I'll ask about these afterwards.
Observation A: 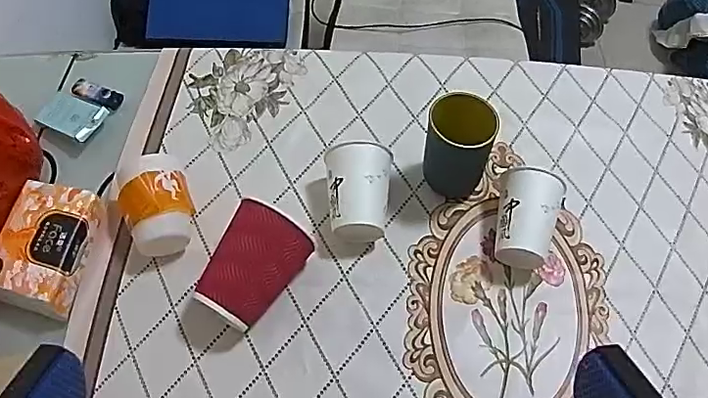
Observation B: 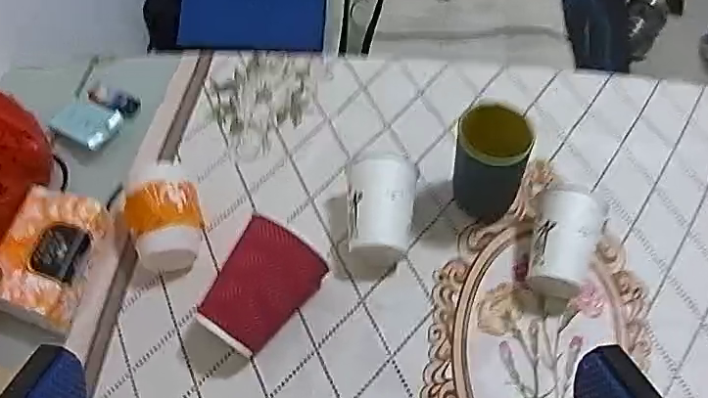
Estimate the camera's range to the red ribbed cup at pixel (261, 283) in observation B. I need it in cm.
approx. 48.3cm
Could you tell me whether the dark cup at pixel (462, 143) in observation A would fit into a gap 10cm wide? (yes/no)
yes
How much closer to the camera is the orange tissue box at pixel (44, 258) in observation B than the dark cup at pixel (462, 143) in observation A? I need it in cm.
8.1cm
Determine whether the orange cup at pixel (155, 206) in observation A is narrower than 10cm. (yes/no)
yes
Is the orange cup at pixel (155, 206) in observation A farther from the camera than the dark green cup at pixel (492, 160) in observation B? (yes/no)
yes
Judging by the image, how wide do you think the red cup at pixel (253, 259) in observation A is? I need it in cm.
approx. 7.4cm
